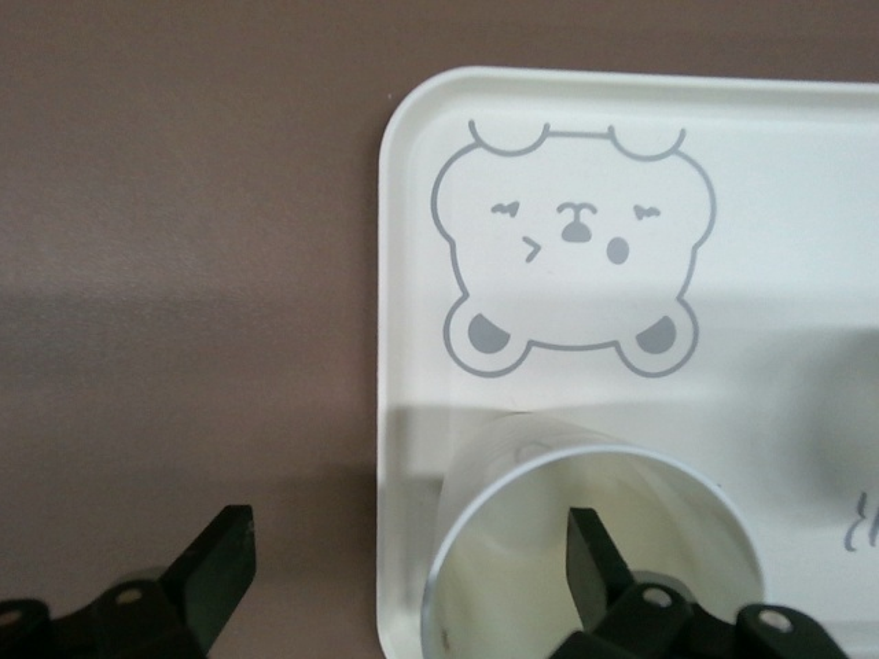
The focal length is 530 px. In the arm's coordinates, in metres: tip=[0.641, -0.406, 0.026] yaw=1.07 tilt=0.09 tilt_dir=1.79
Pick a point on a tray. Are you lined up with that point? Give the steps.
Tray: pixel (769, 275)
Going straight down, the gripper lands at: (410, 508)
Error right in the picture: about 0.133 m
Error up in the picture: about 0.081 m
Picture right, in the arm's axes = (cos(yaw), sin(yaw)) = (cos(1.07), sin(1.07)) = (0.480, 0.877)
Picture up, in the arm's axes = (-sin(yaw), cos(yaw)) = (-0.877, 0.480)
Move = error right * picture right + error up * picture up = 0.133 * (0.480, 0.877) + 0.081 * (-0.877, 0.480) = (-0.007, 0.156) m
Goal = tip + move = (0.641, -0.406) + (-0.007, 0.156) = (0.634, -0.250) m
Length of the move = sqrt((-0.007)^2 + 0.156^2) = 0.156 m
Lined up (within 0.02 m)? 0.156 >= 0.02, so no
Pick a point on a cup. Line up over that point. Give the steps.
Cup: pixel (522, 577)
Going straight down, the gripper lands at: (410, 508)
Error right in the picture: about 0.040 m
Error up in the picture: about -0.025 m
Picture right, in the arm's axes = (cos(yaw), sin(yaw)) = (cos(1.07), sin(1.07)) = (0.480, 0.877)
Picture up, in the arm's axes = (-sin(yaw), cos(yaw)) = (-0.877, 0.480)
Move = error right * picture right + error up * picture up = 0.040 * (0.480, 0.877) + (-0.025) * (-0.877, 0.480) = (0.041, 0.023) m
Goal = tip + move = (0.641, -0.406) + (0.041, 0.023) = (0.682, -0.383) m
Length of the move = sqrt(0.041^2 + 0.023^2) = 0.047 m
Lined up before moving (within 0.02 m)? 0.047 >= 0.02, so no
